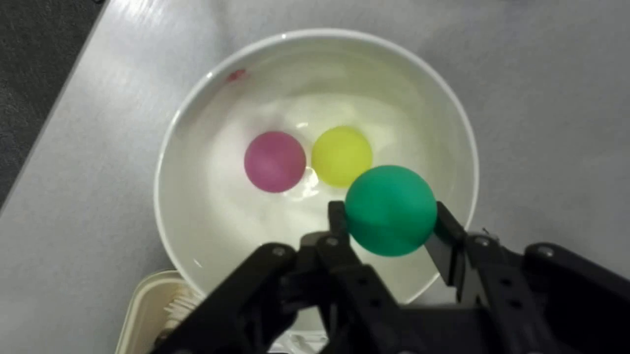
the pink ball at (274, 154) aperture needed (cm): 3.7
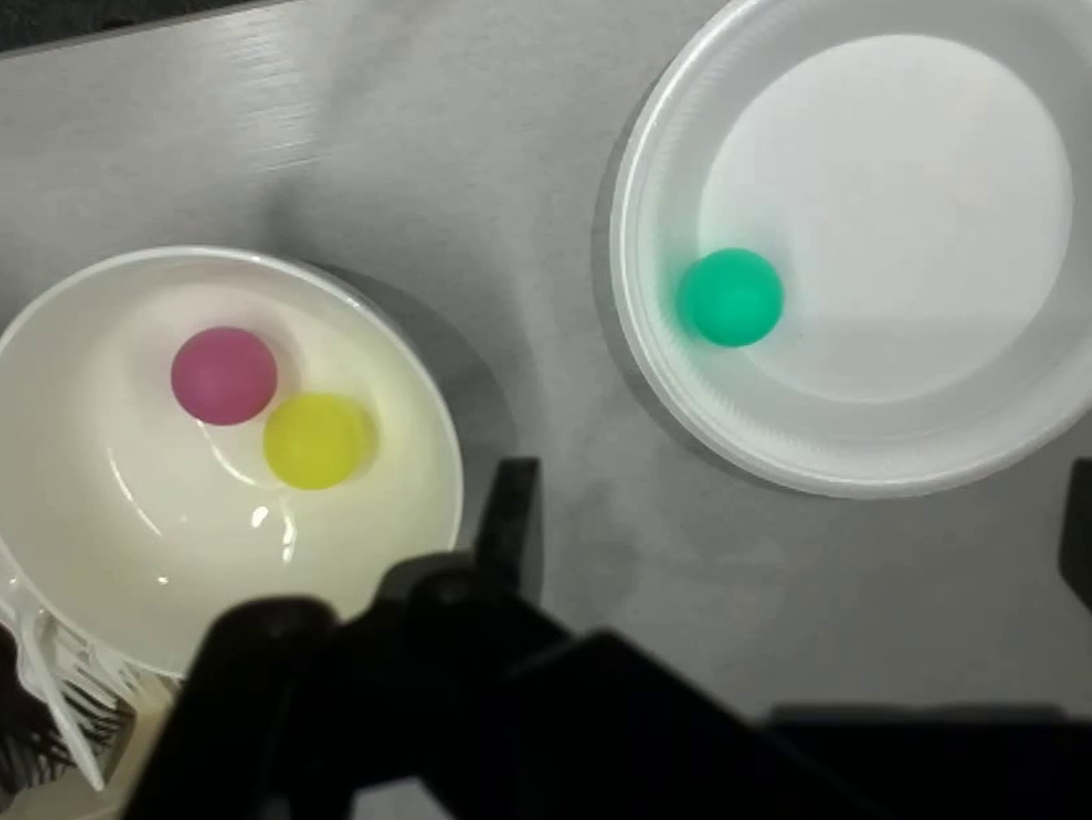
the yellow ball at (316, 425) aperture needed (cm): 4.1
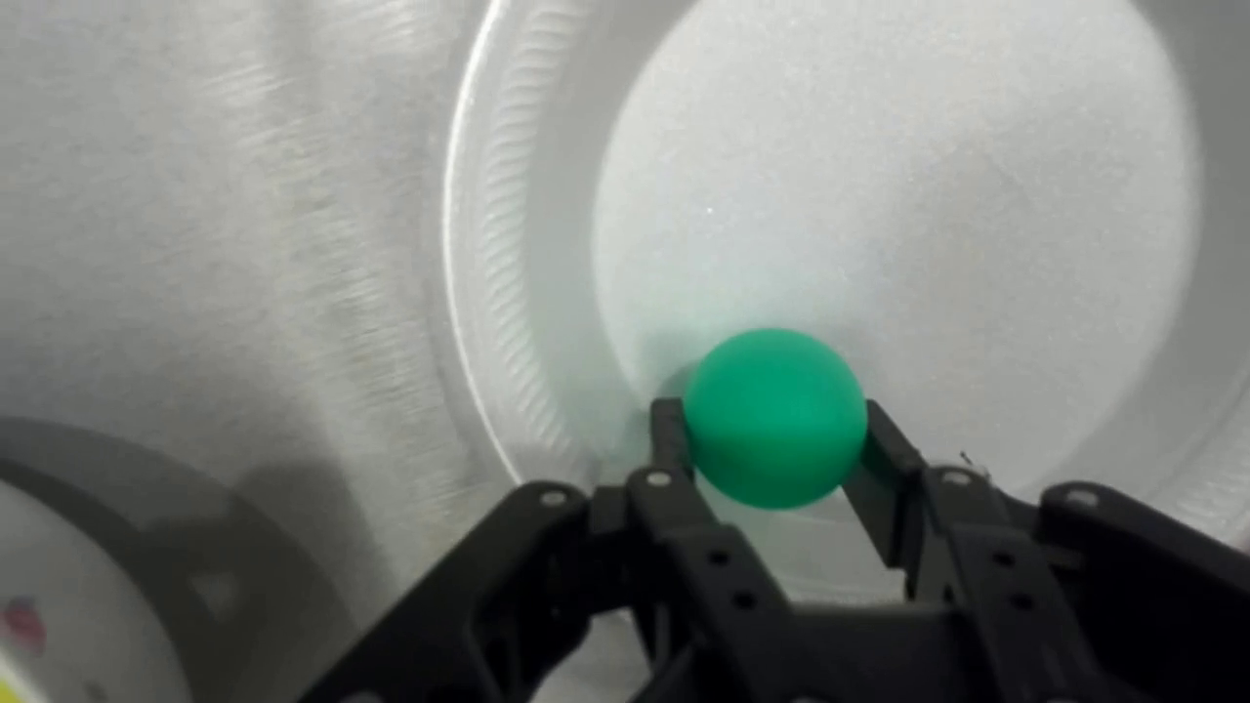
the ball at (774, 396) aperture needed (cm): 3.8
